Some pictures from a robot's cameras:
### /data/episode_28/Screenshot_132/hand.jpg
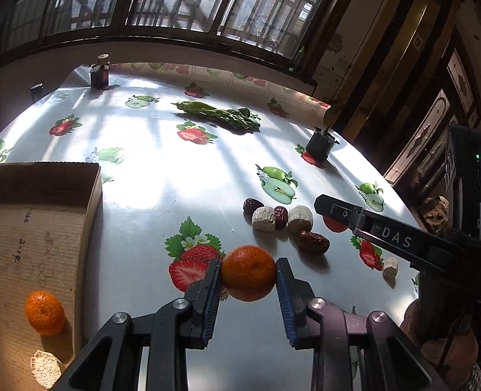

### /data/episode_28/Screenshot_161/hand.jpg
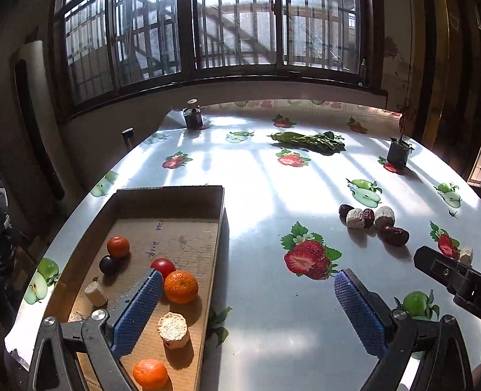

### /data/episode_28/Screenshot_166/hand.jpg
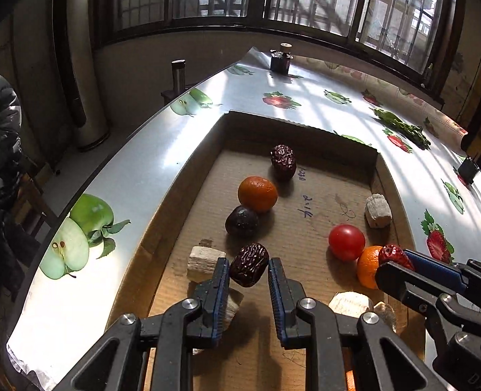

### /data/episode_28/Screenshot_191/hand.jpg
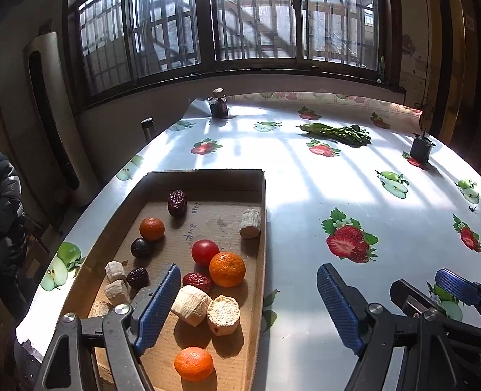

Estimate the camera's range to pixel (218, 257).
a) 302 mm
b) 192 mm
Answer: b
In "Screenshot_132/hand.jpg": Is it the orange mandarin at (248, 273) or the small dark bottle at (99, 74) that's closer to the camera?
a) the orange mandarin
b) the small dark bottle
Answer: a
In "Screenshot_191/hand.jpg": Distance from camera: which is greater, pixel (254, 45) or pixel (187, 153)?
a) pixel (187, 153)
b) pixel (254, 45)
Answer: b
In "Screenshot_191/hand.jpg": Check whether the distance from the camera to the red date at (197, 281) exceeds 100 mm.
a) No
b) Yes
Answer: b
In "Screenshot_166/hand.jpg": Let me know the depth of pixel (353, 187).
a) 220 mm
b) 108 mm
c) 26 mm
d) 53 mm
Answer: a
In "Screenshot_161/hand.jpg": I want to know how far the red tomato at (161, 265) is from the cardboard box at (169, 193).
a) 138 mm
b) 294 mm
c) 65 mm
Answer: a
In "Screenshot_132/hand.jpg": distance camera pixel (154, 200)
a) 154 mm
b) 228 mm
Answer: b
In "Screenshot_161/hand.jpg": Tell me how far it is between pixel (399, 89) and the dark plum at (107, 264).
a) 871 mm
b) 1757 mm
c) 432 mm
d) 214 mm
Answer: b
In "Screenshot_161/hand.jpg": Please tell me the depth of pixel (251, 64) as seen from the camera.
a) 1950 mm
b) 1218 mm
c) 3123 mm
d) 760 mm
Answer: b
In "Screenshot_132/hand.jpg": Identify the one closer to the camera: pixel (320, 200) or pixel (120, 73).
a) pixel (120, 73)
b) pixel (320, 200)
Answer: b
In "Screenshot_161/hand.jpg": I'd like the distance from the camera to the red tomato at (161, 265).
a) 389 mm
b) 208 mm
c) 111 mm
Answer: b
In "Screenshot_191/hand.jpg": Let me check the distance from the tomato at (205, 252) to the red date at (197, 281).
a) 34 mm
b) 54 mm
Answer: a
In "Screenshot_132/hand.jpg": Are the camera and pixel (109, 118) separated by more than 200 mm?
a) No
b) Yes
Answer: b
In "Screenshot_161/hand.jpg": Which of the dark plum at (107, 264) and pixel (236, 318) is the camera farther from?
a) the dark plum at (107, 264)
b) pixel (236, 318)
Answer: a
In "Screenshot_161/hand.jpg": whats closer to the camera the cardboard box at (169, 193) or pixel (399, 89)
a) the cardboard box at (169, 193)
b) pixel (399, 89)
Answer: a
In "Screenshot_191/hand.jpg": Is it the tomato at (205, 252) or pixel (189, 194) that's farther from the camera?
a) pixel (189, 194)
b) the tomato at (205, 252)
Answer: a
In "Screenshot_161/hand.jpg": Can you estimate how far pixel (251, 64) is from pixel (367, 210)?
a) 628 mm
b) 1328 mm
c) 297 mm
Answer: b
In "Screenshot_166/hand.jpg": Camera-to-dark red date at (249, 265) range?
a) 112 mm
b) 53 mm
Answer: a
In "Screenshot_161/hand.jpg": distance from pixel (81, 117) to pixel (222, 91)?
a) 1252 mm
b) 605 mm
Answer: a
